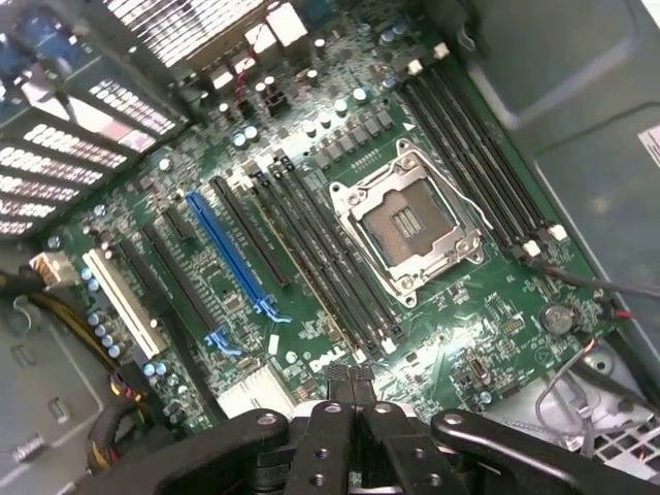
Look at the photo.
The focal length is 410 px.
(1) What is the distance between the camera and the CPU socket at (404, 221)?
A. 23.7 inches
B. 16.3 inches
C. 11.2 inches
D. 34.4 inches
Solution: C.
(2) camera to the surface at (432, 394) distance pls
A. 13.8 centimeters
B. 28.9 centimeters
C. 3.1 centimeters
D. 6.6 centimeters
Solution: B.
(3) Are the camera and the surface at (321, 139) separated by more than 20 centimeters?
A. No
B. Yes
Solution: B.
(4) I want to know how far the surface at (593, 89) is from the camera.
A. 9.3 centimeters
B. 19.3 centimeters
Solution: B.
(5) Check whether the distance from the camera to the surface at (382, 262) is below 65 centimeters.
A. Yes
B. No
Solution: A.
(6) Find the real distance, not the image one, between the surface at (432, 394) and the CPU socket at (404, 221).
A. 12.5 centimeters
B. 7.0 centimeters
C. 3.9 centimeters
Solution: A.
